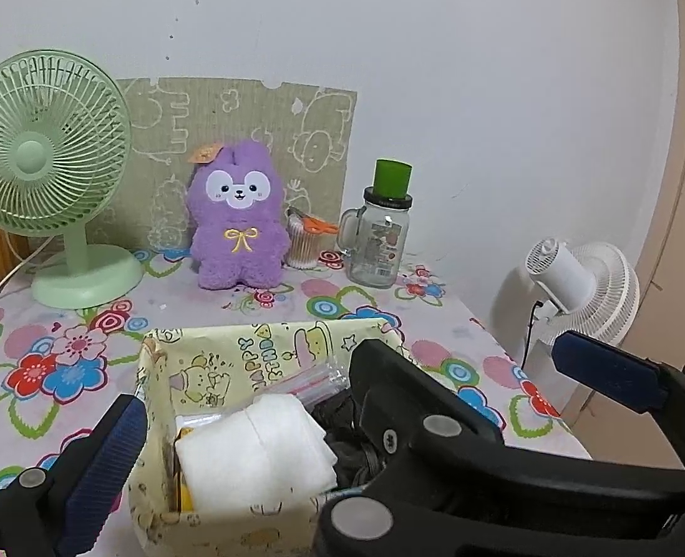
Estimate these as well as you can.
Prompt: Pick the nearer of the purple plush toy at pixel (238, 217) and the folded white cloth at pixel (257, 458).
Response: folded white cloth

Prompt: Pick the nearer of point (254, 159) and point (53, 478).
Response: point (53, 478)

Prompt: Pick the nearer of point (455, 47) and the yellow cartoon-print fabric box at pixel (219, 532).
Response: yellow cartoon-print fabric box at pixel (219, 532)

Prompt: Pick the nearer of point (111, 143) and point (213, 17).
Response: point (111, 143)

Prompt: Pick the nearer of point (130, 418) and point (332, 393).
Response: point (130, 418)

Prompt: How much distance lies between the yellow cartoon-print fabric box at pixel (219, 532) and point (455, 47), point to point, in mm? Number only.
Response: 744

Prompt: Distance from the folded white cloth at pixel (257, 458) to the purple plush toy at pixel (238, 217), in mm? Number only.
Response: 358

